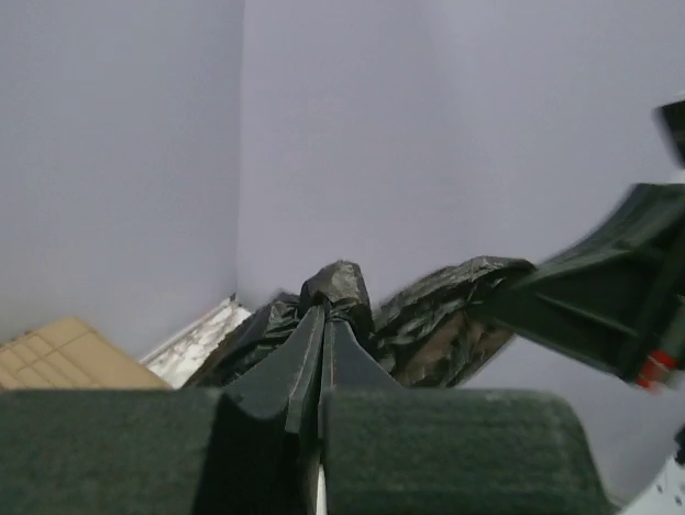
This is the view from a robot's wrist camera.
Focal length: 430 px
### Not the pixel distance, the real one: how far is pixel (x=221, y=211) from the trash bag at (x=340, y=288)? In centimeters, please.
84.0 centimeters

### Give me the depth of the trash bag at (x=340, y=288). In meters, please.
0.146 meters

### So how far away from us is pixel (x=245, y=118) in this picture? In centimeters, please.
87.4 centimeters

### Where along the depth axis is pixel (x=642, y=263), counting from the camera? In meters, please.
0.207 meters

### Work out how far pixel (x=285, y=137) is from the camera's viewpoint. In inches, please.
33.2 inches

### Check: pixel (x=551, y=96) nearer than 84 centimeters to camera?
yes

